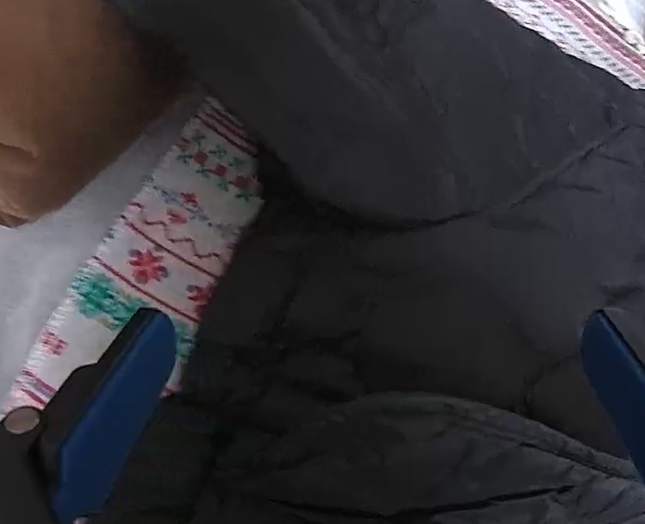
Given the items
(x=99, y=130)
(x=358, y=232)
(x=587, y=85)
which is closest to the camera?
(x=99, y=130)

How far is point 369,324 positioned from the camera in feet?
0.605

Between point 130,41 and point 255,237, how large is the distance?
0.288 ft

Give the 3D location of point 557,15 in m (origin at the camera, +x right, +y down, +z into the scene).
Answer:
(0.220, -0.229, 0.390)

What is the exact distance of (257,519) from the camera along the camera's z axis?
5.55 inches

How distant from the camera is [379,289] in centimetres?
19.0

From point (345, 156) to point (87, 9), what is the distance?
0.106m

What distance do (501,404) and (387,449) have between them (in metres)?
0.062

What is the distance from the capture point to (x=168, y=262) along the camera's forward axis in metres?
0.183

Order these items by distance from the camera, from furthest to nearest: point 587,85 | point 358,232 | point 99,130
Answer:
1. point 587,85
2. point 358,232
3. point 99,130

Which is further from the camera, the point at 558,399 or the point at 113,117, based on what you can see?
the point at 558,399

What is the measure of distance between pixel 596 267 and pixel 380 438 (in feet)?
0.559

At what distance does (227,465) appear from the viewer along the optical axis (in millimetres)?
152

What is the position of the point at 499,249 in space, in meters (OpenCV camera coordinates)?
(0.080, -0.004, 0.218)

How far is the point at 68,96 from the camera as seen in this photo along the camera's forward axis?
119 mm

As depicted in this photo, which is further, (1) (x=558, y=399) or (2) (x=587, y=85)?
(2) (x=587, y=85)

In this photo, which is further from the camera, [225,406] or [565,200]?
[565,200]

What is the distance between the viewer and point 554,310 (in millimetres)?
219

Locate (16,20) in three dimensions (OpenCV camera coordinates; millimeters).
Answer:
(-83, -58, 101)

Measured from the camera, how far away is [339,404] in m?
0.162

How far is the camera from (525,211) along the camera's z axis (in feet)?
0.773

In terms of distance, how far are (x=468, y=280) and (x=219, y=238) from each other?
104 mm

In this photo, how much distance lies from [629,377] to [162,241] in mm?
161
